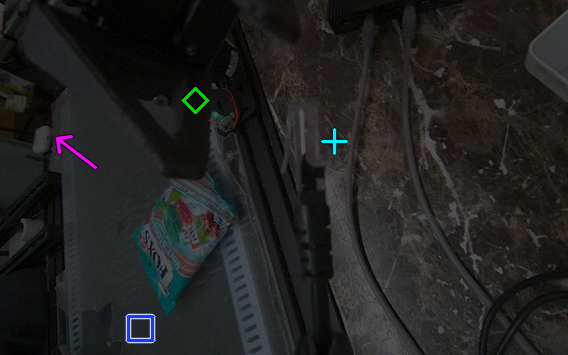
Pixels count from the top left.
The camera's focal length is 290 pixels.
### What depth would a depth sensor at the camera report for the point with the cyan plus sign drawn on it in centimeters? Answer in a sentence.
From where the picture was taken, the point with the cyan plus sign drawn on it is about 32.8 cm away.

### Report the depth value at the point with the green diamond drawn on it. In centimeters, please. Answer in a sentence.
The camera is separated from the point with the green diamond drawn on it by 14.2 cm.

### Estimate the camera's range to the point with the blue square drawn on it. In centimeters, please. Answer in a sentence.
The point with the blue square drawn on it is at a depth of 45.2 cm.

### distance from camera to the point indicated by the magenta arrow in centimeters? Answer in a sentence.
The distance between the camera and the point indicated by the magenta arrow comes out to 73.0 cm.

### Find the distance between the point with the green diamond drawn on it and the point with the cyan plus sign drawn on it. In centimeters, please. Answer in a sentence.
The actual distance between the point with the green diamond drawn on it and the point with the cyan plus sign drawn on it is close to 21.1 cm.

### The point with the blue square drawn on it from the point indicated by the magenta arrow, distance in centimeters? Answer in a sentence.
Between the point with the blue square drawn on it and the point indicated by the magenta arrow, the distance is 49.5 cm.

